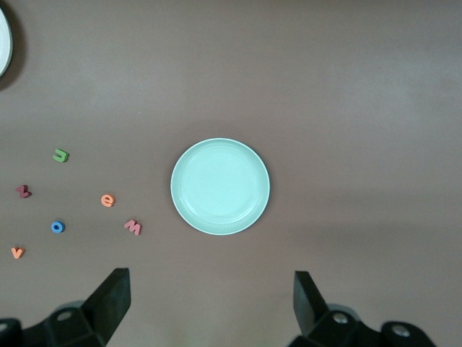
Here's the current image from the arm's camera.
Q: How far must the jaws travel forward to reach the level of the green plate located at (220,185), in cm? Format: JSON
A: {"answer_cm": 41.8}
